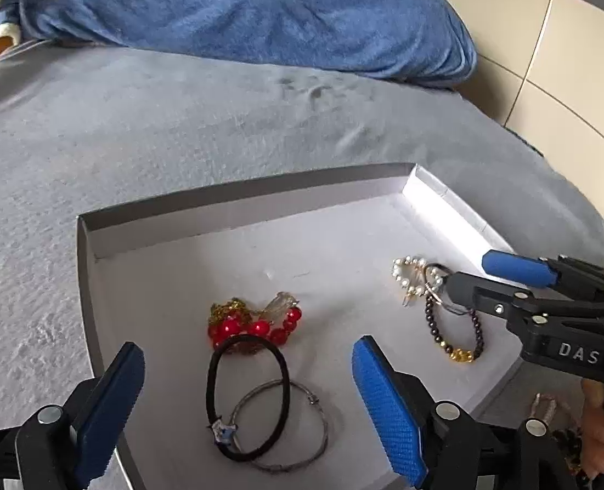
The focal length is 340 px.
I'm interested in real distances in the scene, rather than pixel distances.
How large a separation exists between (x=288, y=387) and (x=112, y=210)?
0.137m

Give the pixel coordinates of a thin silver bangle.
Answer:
[323, 445]

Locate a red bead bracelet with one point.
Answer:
[250,330]

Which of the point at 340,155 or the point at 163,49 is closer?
the point at 340,155

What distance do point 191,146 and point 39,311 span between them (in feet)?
0.727

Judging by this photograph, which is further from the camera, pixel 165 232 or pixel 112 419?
pixel 165 232

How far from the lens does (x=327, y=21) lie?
77.1 cm

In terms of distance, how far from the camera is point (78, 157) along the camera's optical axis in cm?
26.0

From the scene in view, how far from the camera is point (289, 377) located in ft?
0.520

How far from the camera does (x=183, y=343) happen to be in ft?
0.526

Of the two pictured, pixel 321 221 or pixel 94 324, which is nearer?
pixel 94 324

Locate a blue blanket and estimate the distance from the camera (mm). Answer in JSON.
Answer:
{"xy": [250, 17], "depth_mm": 682}

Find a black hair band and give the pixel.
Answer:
(213, 379)

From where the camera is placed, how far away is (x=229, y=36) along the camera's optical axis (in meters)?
0.686

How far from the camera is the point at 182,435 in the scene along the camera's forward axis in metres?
0.126

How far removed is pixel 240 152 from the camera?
1.071 feet

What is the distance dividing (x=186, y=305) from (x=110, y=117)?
28.8cm

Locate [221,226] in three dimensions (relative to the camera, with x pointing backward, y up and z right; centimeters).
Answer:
(-22.7, 1.3, -5.5)

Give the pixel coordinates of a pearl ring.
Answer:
[406, 272]

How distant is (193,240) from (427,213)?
8.55 inches

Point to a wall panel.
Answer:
[579, 78]

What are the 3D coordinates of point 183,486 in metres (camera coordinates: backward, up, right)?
(-0.108, -0.102, -0.046)

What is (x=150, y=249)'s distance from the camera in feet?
0.655
